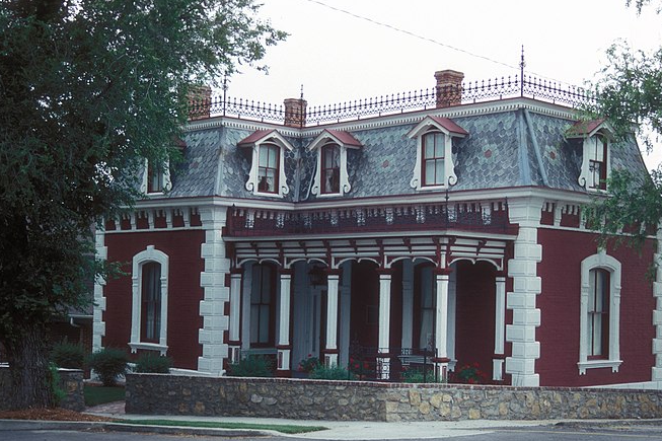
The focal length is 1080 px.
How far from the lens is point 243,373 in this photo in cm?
2983

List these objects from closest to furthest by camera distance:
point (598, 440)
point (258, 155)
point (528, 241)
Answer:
1. point (598, 440)
2. point (528, 241)
3. point (258, 155)

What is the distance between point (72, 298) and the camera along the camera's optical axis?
21.3 meters

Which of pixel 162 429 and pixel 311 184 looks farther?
pixel 311 184

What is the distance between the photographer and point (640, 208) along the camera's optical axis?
25812mm

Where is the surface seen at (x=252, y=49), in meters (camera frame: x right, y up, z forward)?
(-1.65, 3.61, 22.90)

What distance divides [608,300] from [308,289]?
351 inches

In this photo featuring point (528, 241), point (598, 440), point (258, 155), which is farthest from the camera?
point (258, 155)

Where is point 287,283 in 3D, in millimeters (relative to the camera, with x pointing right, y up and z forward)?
(-1222, -1763, 30346)

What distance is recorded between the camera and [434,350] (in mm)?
27165

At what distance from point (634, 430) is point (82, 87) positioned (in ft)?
41.5

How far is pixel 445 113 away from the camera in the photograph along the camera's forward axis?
3087cm

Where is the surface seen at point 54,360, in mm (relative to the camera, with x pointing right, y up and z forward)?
(-8675, -4386, 33928)

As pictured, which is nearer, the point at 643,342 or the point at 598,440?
the point at 598,440

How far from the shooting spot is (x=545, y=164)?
2824cm

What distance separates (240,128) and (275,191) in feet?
7.34

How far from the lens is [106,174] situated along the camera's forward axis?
21615 mm

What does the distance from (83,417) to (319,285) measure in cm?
1187

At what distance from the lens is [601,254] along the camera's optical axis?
29.5 m

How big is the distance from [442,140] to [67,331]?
19.6 metres

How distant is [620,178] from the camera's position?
26167 millimetres

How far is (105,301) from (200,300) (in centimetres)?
494
